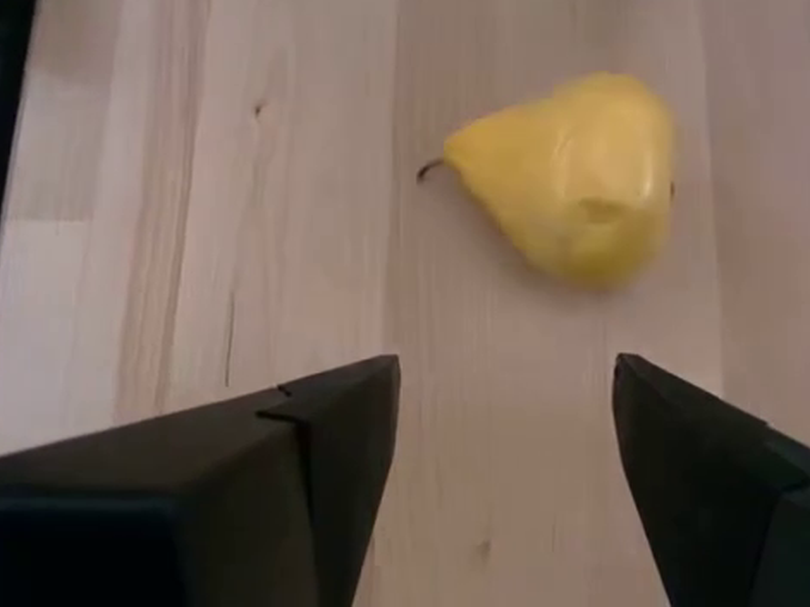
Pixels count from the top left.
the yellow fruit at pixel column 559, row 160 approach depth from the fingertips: 10 centimeters
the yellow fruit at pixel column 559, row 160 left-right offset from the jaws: 3 centimeters right
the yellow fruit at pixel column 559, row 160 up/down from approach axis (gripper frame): 3 centimeters up
